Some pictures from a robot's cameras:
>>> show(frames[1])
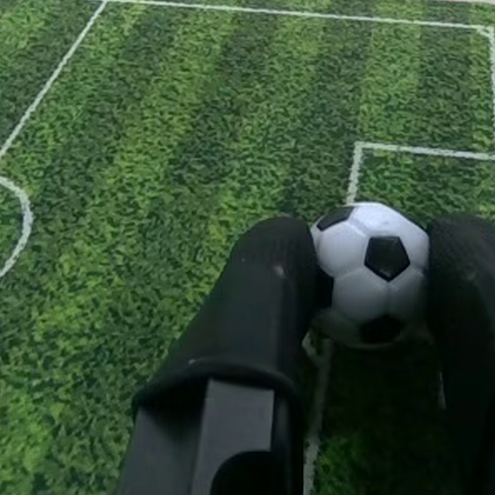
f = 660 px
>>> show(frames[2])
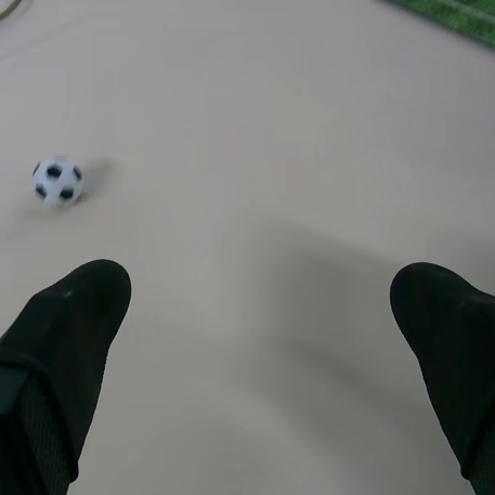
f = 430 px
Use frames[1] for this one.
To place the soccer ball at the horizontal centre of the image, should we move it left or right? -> left
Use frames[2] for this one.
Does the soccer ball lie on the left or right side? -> left
